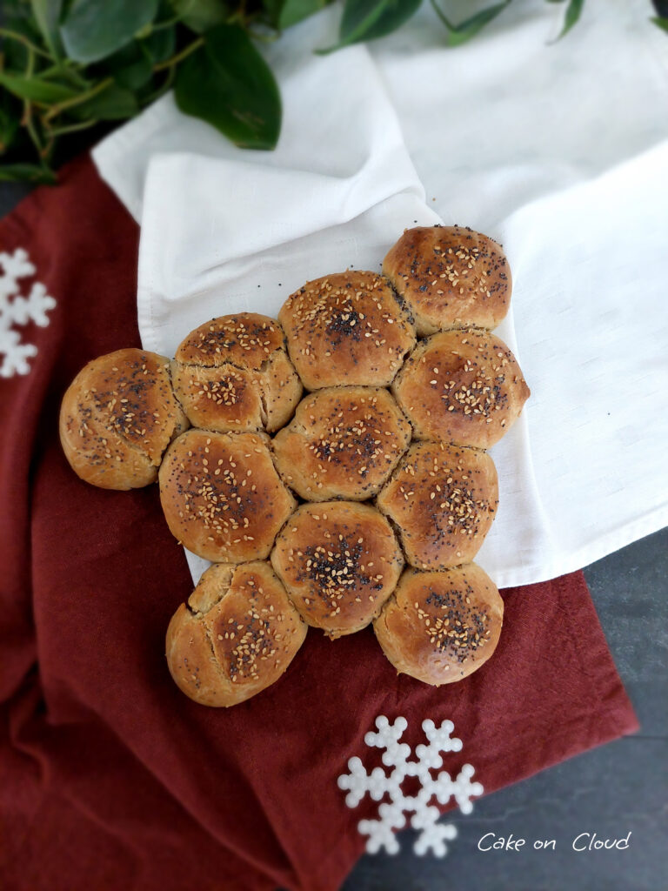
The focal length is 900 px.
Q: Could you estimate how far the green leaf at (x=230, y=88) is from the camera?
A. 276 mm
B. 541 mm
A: B
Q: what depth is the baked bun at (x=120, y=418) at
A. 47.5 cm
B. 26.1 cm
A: A
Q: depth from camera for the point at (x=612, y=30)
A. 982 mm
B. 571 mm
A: B
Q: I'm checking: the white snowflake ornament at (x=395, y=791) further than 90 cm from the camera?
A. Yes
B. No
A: B
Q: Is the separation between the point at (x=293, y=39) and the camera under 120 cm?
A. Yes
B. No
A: A
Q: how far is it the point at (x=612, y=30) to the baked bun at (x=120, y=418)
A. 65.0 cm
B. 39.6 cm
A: B
